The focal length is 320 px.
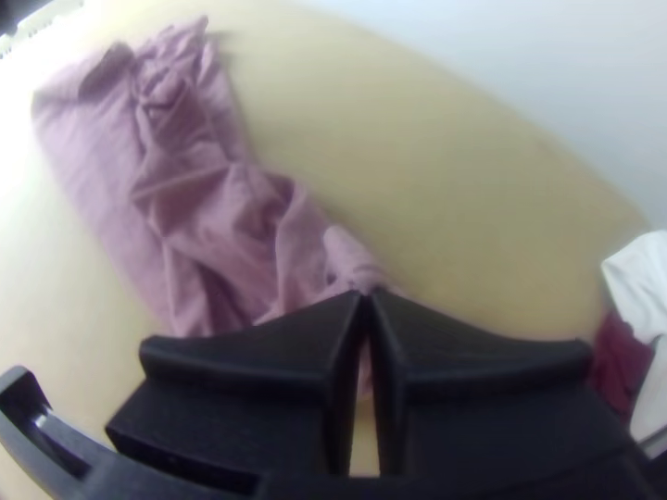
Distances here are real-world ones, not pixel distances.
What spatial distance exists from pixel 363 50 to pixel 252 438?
16.86 inches

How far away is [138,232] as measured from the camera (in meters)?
0.186

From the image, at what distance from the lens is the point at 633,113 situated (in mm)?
293

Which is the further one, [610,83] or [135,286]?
[610,83]

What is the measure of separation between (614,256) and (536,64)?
32.3 cm

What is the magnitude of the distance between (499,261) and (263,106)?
0.249 m

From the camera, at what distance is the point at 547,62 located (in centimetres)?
33.9

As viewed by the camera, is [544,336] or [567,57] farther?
[567,57]

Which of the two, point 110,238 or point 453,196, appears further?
point 453,196

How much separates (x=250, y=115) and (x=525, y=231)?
0.891 ft

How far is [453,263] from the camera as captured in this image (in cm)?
22.4

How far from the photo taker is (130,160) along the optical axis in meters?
0.207

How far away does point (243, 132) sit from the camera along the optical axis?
250 mm

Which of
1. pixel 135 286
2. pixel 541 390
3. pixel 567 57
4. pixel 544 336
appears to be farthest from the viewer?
pixel 567 57

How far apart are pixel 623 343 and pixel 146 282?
1.183 feet

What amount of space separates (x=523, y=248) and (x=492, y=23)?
367 millimetres

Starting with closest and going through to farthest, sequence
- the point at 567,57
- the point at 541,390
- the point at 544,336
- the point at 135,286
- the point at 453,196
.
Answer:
1. the point at 541,390
2. the point at 135,286
3. the point at 544,336
4. the point at 453,196
5. the point at 567,57

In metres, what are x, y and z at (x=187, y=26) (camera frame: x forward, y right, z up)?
(0.293, -0.193, 0.267)

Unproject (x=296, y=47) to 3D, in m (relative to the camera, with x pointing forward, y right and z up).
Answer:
(0.333, -0.052, 0.246)

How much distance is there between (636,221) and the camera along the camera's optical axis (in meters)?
0.301

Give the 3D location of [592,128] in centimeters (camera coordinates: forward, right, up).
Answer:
(36.1, 41.9, 18.8)

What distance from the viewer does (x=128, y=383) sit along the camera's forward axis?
0.149m

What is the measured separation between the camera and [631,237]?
0.925ft
